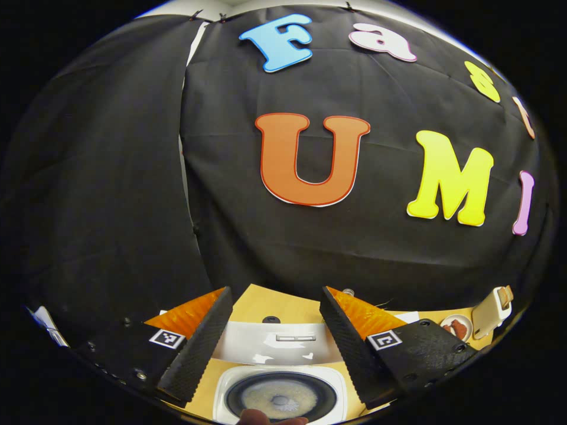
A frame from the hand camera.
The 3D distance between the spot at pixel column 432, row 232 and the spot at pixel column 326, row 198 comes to 13.7 in.
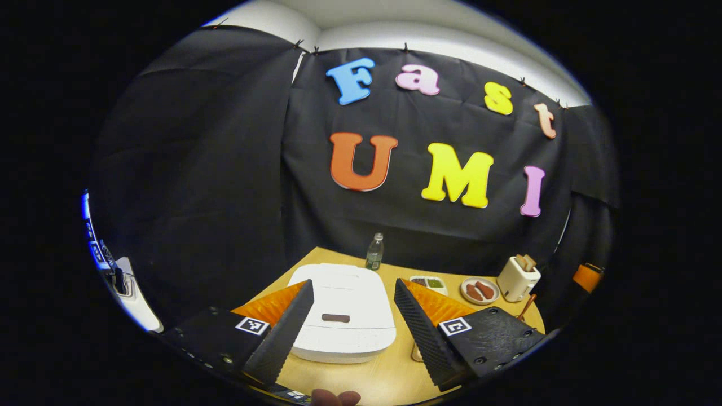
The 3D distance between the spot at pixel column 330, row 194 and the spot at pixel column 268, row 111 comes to 21.3 in.
